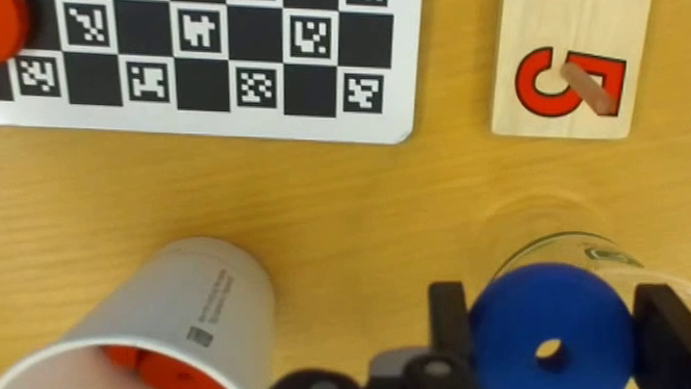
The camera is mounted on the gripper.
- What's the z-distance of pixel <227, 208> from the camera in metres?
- 0.318 m
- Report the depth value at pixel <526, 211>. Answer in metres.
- 0.313 m
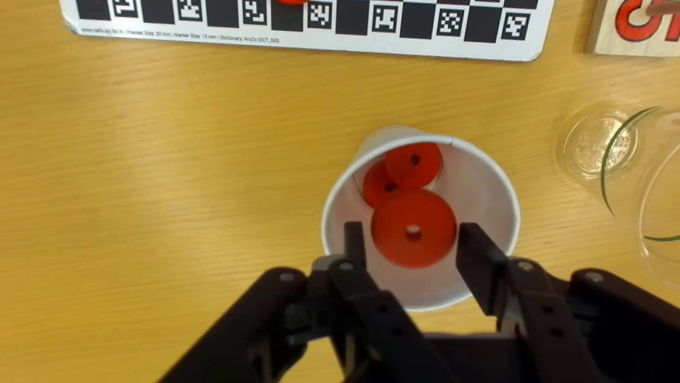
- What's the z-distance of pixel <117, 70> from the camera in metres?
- 0.260 m
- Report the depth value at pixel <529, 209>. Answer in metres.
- 0.289 m
